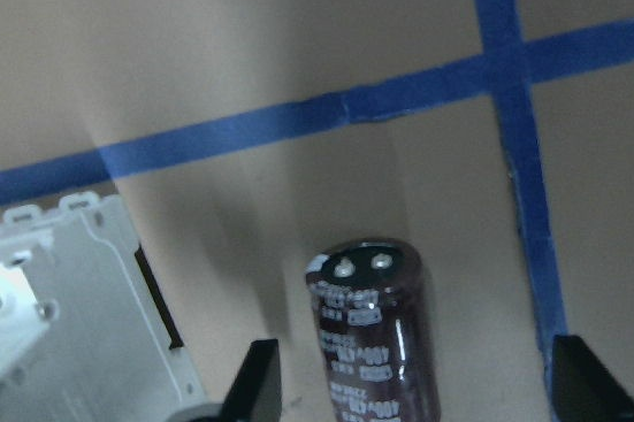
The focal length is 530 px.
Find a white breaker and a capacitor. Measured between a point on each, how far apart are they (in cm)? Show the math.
White breaker: at (90, 366), depth ~ 12.4 cm
Capacitor: at (364, 282), depth ~ 13.0 cm
Offset in the image plane ~ 6.6 cm
Depth offset = 13.0 - 12.4 = 0.6 cm
Total distance = sqrt(offset in the image plane**2 + depth offset**2) = sqrt(6.6**2 + 0.6**2) = 6.6 cm
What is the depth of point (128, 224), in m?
0.15
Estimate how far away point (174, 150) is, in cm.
14.6
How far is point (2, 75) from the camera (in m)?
0.14
